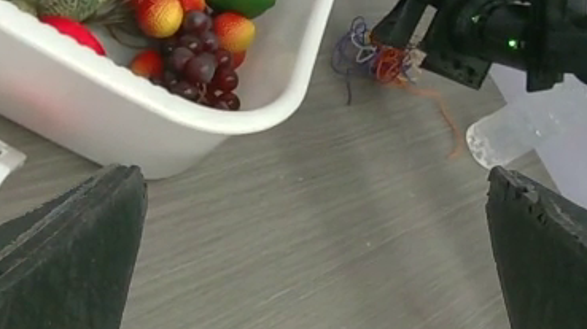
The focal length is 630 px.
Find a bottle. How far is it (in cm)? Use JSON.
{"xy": [528, 121], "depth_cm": 71.9}
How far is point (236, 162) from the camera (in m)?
0.562
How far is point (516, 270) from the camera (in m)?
0.126
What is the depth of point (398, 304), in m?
0.586
